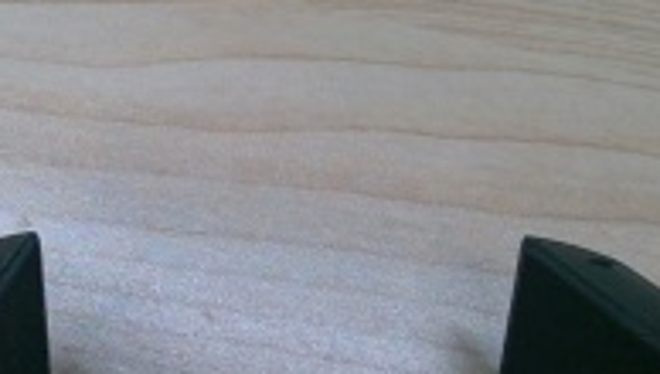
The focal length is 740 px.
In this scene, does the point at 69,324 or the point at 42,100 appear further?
the point at 42,100

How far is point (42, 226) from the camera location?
11.4 centimetres

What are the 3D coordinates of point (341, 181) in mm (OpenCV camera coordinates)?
(2, -1, 127)

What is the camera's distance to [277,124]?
13.2 cm

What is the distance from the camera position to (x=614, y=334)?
0.077 metres

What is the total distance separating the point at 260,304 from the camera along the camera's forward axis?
0.366ft

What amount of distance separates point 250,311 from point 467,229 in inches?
1.52

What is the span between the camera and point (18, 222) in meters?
0.114

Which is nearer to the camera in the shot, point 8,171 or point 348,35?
point 8,171

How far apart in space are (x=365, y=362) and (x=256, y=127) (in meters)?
0.046

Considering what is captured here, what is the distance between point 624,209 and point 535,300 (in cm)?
5.0

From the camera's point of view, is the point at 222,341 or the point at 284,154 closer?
the point at 222,341

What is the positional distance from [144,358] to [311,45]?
0.225ft

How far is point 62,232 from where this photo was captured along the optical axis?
113mm

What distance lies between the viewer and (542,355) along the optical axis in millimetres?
88

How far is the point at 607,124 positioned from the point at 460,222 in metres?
0.037

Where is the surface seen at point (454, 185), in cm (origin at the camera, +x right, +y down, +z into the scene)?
(2.0, 0.0, 13.0)

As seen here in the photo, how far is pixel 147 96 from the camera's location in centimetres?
13.1

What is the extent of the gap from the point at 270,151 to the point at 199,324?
0.113 feet

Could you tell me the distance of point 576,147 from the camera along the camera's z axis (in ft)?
0.453

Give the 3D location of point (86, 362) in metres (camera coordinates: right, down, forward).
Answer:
(-0.035, 0.025, 0.102)
